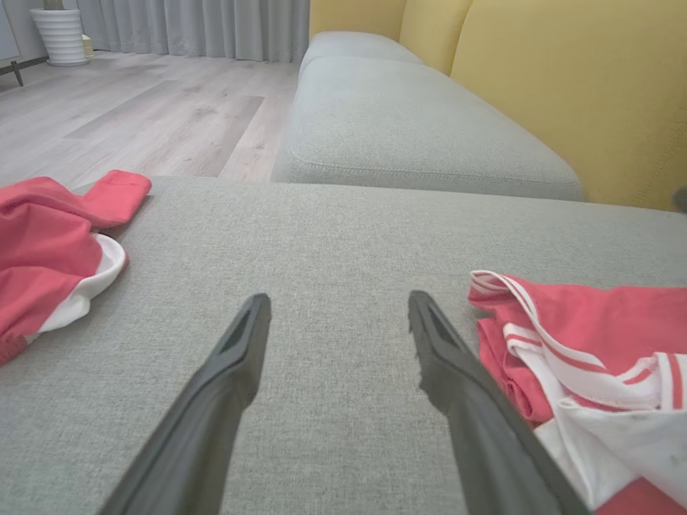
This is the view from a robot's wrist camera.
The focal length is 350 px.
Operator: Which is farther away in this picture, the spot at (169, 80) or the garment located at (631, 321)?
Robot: spot at (169, 80)
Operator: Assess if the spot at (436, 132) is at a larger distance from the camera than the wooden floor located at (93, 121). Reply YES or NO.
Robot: NO
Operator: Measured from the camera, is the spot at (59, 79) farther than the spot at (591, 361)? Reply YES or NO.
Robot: YES
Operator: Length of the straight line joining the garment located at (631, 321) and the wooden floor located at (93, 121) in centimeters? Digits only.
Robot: 207.3
